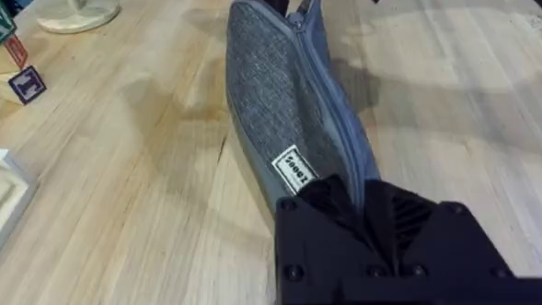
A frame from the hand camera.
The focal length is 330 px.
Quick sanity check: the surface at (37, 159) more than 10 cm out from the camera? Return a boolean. true
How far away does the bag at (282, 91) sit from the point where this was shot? 23.4 cm
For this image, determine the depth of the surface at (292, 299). 9.9 cm
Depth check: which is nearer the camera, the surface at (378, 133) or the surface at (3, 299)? the surface at (3, 299)
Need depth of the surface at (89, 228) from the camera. 24.0 cm
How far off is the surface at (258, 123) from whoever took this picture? 23.9 cm
